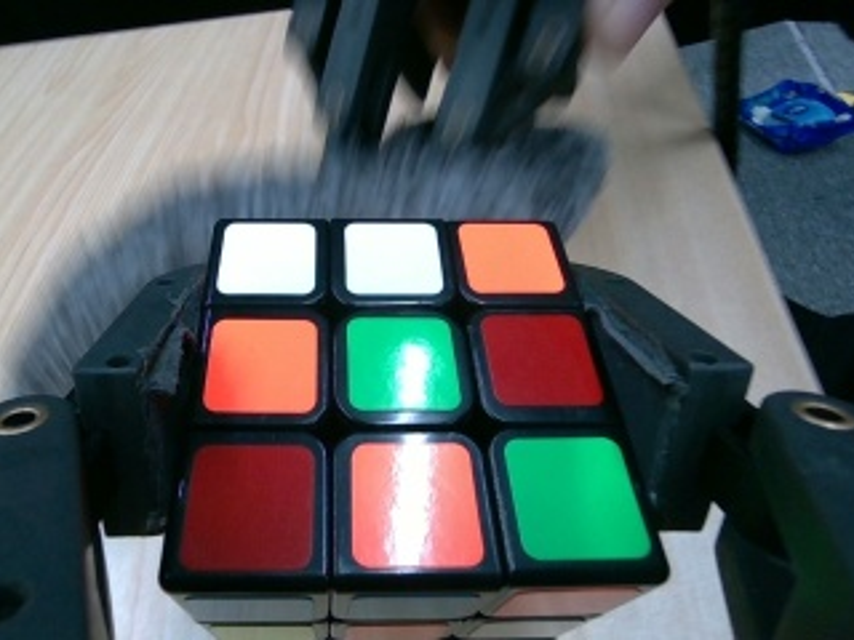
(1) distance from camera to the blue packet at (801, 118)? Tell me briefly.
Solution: I'd estimate 44.0 inches.
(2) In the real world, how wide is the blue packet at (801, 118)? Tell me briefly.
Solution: roughly 6.4 inches
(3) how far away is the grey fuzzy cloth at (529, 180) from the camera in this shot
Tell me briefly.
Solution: Around 5.3 inches.
